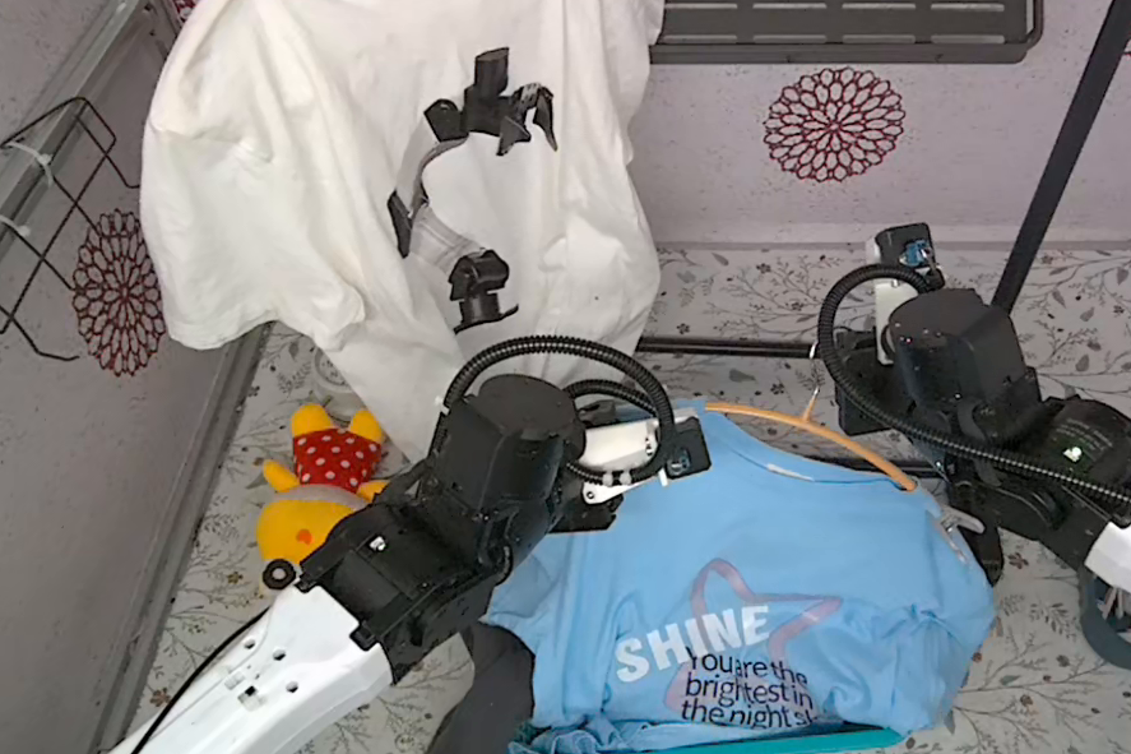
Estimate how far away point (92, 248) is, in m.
0.919
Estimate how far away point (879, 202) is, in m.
1.233
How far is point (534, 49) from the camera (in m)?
0.782
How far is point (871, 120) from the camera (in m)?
1.147
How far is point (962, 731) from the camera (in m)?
0.857
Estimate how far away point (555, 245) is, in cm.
94.2
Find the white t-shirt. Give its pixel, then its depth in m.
(395, 144), 0.737 m
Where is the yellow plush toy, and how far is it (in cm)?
(328, 462), 95.8 cm
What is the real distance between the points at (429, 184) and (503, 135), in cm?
7.5
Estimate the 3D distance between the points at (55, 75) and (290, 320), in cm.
34.0
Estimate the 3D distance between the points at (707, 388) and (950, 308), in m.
0.560
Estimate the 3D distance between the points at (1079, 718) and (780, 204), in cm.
68.5
